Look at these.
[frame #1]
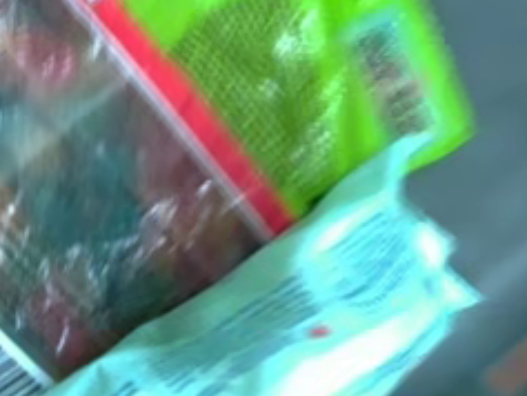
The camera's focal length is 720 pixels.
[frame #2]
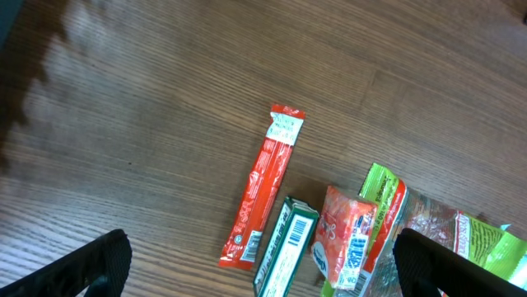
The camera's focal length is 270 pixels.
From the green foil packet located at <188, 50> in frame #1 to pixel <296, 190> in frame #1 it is 4.8 centimeters.
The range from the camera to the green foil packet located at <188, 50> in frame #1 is 18.8 centimeters.
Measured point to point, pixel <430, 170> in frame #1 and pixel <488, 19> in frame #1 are 5.0 centimeters apart.
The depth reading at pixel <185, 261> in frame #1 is 19.5 centimeters.
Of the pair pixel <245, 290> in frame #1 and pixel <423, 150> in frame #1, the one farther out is pixel <423, 150> in frame #1.
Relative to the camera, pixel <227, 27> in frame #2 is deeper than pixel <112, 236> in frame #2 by 14.0 centimeters.
